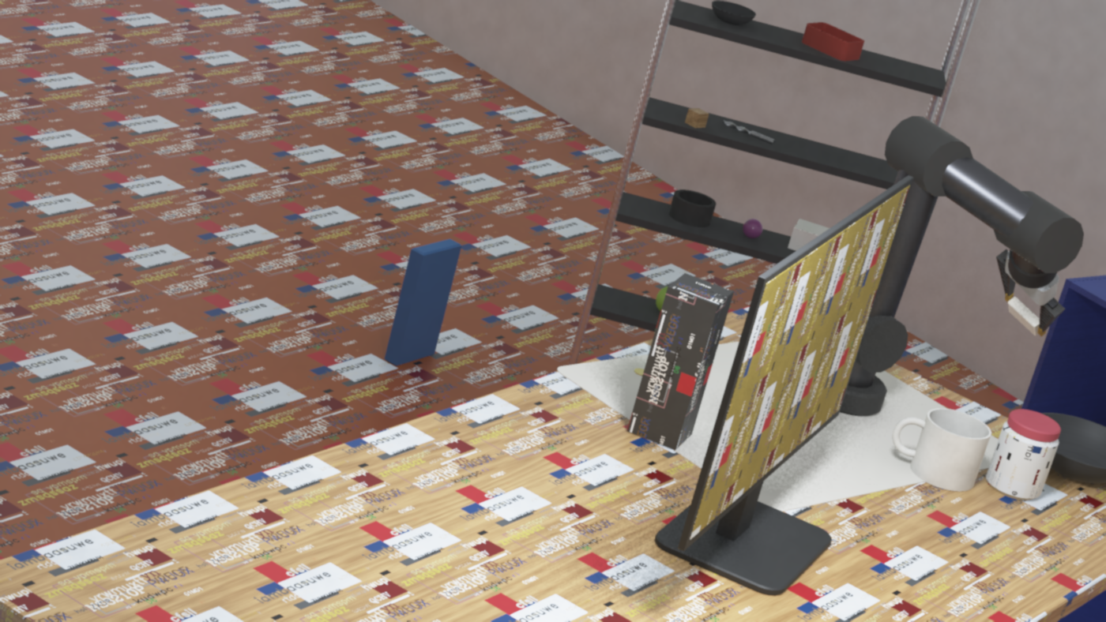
[request] What is the maximum extent of the jar located at (1024, 455)? Give it in meters.
[reply] Approx. 0.12 m.
[request] How far away does the box located at (679, 361) sit from the point where this was shot? Give it in meters.
[reply] Approx. 3.39 m.
[request] length the box located at (679, 361) please
Give it in meters.
[reply] Approx. 0.22 m.
[request] Let's figure out how wide the box located at (679, 361) is. Give it in meters.
[reply] Approx. 0.08 m.
[request] I'm about to grab the jar located at (1024, 455). How wide is it? Give it in meters.
[reply] Approx. 0.08 m.
